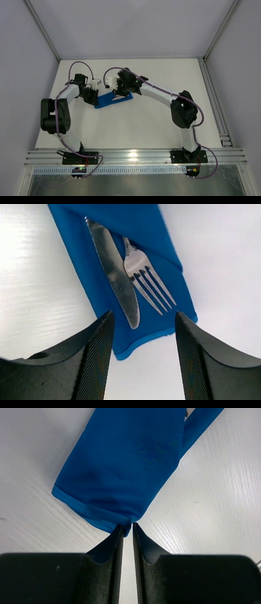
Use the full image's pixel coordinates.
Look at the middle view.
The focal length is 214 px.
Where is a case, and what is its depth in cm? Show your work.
Position in the image: (108, 208)
Endpoints: (71, 259), (161, 217)
Size in pixels = √((161 − 71)² + (259 − 217)²) = 99 px
Real size ≈ 9.4 cm
Distance from the camera = focal length × real size ÷ size in pixels = 214 × 9.4 ÷ 99 = 20.3 cm
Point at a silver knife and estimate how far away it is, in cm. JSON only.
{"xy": [114, 277], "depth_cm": 20.7}
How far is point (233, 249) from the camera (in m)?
0.257
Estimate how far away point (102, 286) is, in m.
0.205
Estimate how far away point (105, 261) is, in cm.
19.9
